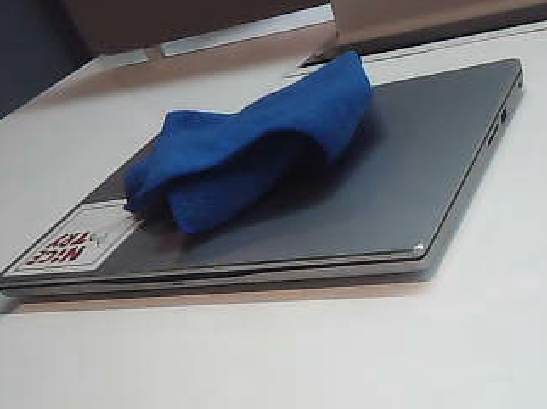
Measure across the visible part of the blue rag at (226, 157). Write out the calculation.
Actual span ≈ 16.6 cm
Edges: (126, 192), (364, 111)
Span in the image = sqrt((364 - 126)^2 + (192 - 111)^2) = 251 px
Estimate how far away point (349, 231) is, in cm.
41.5
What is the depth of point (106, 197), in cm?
58.6
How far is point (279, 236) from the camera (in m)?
0.44
